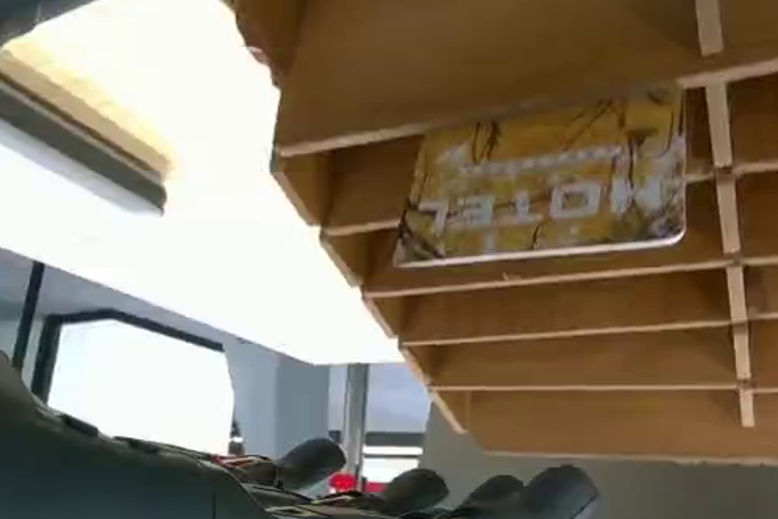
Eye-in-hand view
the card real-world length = 2.0 in.
